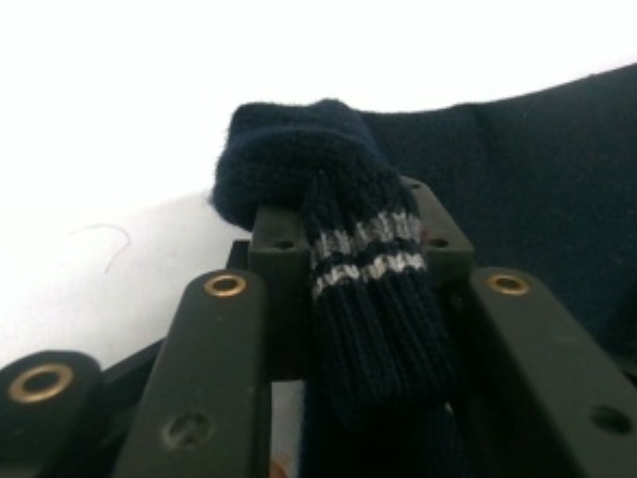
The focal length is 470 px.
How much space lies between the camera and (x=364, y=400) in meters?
0.072

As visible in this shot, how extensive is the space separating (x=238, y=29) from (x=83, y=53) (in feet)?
0.196

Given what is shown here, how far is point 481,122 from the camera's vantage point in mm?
171

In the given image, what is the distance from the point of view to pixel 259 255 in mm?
82

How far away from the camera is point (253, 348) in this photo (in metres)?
0.061

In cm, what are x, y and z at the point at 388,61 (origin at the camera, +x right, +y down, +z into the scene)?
(2.9, -7.3, 19.6)

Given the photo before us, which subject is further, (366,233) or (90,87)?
(90,87)

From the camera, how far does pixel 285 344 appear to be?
86mm

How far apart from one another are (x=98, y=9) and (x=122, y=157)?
80 mm

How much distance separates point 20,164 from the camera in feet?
0.470

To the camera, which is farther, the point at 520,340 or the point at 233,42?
the point at 233,42

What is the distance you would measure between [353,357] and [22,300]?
9.4 cm

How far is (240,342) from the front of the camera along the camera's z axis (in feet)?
0.204

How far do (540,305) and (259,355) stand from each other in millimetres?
42

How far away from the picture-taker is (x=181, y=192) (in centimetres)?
14.4

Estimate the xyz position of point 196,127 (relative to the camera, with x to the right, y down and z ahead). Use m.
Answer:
(-0.041, -0.038, 0.161)

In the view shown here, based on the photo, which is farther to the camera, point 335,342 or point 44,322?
point 44,322
